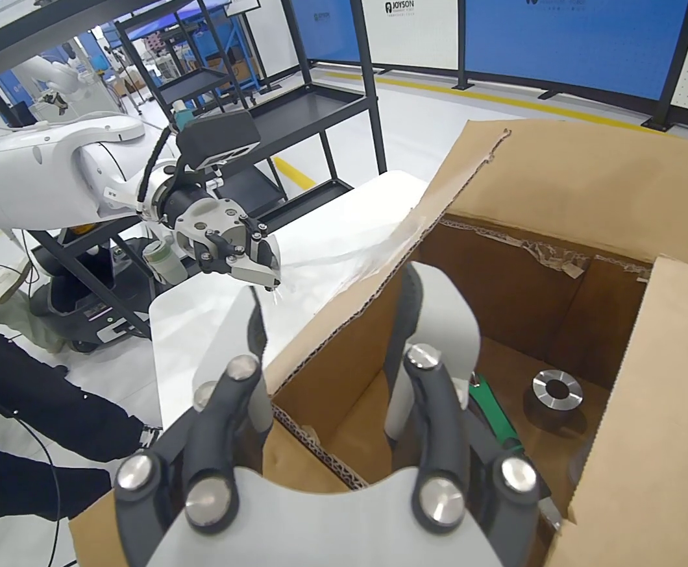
> Depth to the spot at column 566, row 305, please. (in m)
0.3
> Looking at this photo, what's the depth of the spot at column 416, row 95 (m)?
2.6
> Report the depth value at the spot at column 644, row 22. (in m)
1.4
> Which one is more in the foreground, the spot at column 637, row 84 or the spot at column 483, row 386?
spot at column 483, row 386
